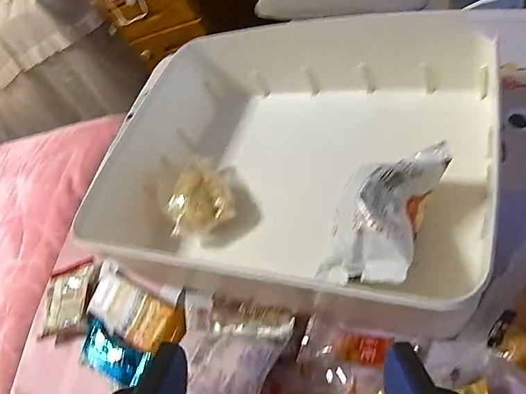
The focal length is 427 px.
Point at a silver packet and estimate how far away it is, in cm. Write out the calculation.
Location: (381, 213)
Edges: (343, 196), (414, 222)
Span in the image = sqrt((414 - 343)^2 + (222 - 196)^2) = 76 px
Actual span ≈ 4.8 cm
Depth = focal length * actual span / span in the image = 427 * 4.8 / 76 = 27.0 cm
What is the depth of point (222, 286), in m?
0.284
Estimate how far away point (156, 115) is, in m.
0.387
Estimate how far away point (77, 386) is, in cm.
35.8
